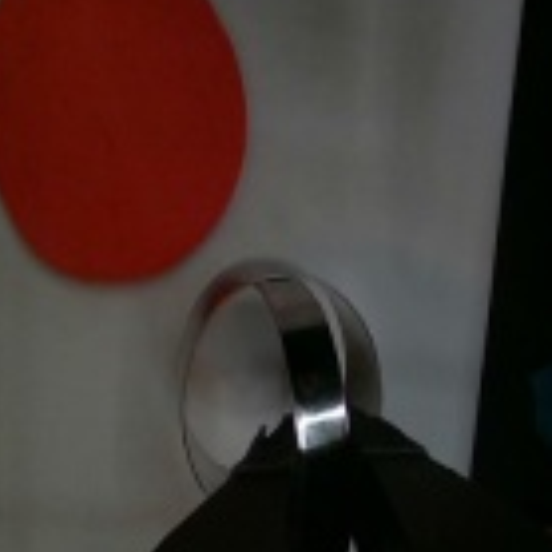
If I drew a straight line from the flat red dough disc at (113, 93) to the spot at (137, 264), how long would it be? Write numbers in words. If something is missing from the image, reply "absent".
Answer: Two inches.
How far away does the spot at (5, 9) sit from the point where this was shot? Write numbers in words.
Answer: Nine inches.
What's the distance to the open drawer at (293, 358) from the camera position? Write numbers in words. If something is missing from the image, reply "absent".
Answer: absent
